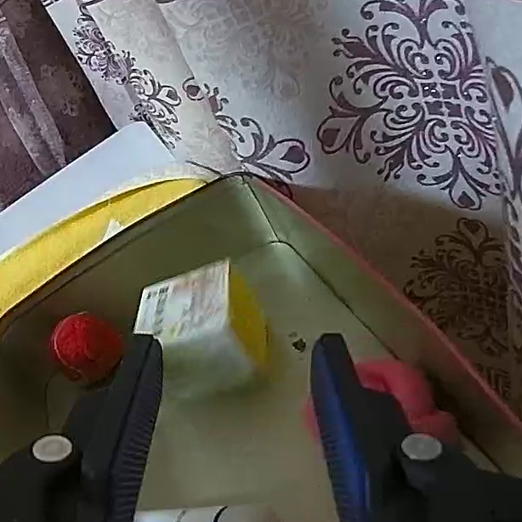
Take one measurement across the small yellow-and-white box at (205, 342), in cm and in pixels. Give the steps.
Physical size ~ 6.0 cm
Edges: (180, 274), (224, 392)
Size in pixels = sqrt((224 - 180)**2 + (392 - 274)**2) = 126 px
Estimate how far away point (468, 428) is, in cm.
15.5
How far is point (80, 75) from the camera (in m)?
0.776
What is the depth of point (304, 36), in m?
0.235
